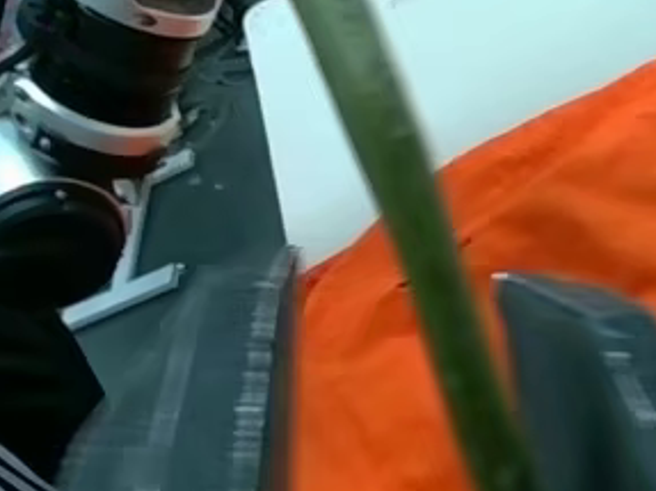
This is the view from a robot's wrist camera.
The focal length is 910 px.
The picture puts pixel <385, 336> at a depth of 36.7 centimeters.
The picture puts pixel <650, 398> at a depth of 6.9 centimeters.
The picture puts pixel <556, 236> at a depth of 34.4 centimeters.
